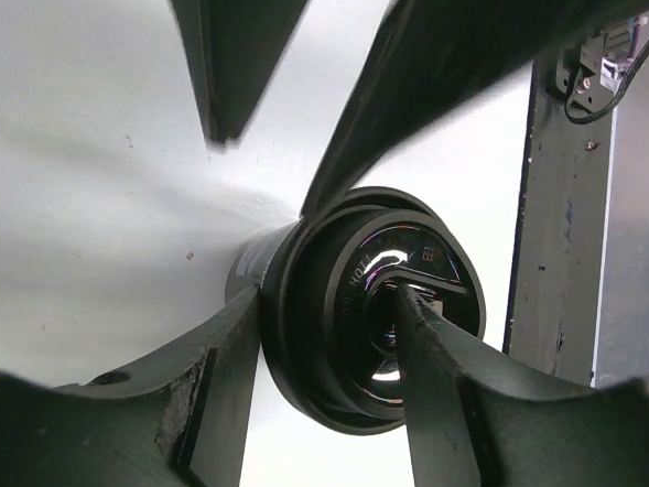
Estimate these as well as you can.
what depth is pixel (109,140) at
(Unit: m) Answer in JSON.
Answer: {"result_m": 0.197}
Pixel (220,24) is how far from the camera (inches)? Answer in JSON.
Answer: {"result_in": 3.5}
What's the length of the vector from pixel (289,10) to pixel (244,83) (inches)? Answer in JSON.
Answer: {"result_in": 0.8}
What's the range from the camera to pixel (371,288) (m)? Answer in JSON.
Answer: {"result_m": 0.133}
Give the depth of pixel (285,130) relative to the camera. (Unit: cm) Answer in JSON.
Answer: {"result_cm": 24.1}
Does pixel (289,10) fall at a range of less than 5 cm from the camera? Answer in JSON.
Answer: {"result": false}
